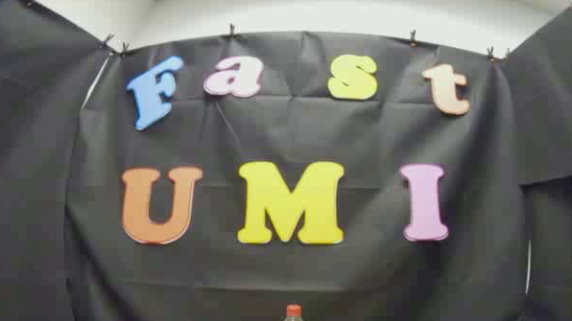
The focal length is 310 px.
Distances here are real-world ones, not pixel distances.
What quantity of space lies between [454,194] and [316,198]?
496mm

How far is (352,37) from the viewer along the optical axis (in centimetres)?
126.9

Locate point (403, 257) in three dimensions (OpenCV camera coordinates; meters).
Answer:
(0.394, 0.368, 0.939)

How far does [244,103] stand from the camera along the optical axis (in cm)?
118.4

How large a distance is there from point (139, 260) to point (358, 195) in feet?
2.731

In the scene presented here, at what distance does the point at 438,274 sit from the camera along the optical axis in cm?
91.7

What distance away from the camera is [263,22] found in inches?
53.07

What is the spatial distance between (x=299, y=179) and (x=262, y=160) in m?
0.156

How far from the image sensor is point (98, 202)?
1044mm

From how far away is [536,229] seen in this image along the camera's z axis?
2.694 feet

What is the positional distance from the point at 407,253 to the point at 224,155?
0.762 m

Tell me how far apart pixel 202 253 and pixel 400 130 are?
34.13 inches

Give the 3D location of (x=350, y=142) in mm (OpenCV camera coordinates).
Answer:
(229, -79, 1109)

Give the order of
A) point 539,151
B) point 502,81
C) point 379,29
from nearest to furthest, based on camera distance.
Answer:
1. point 539,151
2. point 502,81
3. point 379,29

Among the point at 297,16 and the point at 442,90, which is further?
the point at 297,16

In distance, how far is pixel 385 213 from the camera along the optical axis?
3.284 ft

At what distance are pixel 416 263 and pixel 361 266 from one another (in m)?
0.197

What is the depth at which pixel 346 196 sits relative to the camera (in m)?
1.038

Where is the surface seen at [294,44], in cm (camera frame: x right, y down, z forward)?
(0.4, -59.4, 127.5)

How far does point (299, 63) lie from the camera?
48.64 inches

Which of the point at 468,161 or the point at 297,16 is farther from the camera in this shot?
the point at 297,16

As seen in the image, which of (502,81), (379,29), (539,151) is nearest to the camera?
(539,151)

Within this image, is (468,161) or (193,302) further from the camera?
(468,161)
